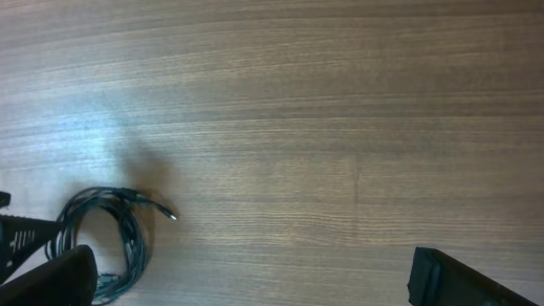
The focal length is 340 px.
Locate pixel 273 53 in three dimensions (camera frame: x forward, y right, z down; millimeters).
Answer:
(423, 1, -125)

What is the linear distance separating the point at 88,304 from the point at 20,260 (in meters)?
0.314

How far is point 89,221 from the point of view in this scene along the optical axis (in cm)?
44.1

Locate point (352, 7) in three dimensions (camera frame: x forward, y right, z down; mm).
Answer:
(413, 99, -178)

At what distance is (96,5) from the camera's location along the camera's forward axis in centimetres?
46.8

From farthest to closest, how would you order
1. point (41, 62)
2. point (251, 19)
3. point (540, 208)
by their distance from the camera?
1. point (41, 62)
2. point (251, 19)
3. point (540, 208)

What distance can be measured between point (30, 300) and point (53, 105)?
1.595 feet

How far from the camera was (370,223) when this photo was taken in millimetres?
389

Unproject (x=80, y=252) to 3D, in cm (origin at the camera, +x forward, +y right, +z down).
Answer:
(8.6, -5.0, 2.6)

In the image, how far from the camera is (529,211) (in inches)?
14.46

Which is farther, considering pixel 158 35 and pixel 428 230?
pixel 158 35

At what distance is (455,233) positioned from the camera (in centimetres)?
37.6

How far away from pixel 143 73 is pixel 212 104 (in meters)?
0.109

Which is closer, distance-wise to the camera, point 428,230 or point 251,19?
point 428,230

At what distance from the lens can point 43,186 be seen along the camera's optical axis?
456 millimetres

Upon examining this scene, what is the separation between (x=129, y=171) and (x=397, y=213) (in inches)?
13.13

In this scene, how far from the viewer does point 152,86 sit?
0.444 meters

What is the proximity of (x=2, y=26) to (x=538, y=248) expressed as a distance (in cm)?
75.7

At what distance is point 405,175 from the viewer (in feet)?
1.275

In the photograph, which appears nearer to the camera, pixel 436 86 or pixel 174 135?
pixel 436 86

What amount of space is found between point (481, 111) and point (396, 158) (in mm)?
106

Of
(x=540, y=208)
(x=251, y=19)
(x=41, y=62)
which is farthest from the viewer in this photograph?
(x=41, y=62)

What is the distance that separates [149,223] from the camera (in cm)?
42.9
